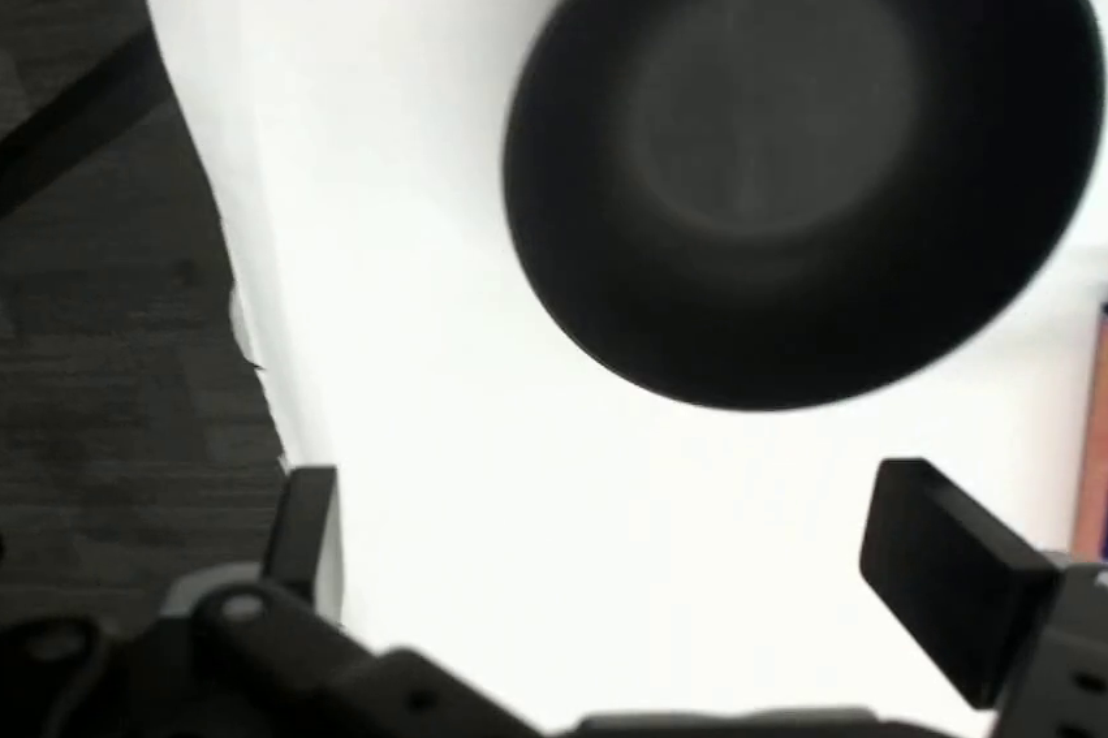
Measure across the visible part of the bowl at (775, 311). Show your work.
True size ≈ 16.7 cm
Edges: (505, 205), (1077, 205)
Size in pixels = 1077 − 505 = 572 px
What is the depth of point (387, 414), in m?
0.433
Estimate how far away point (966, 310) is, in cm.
30.7
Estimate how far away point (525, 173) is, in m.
0.305
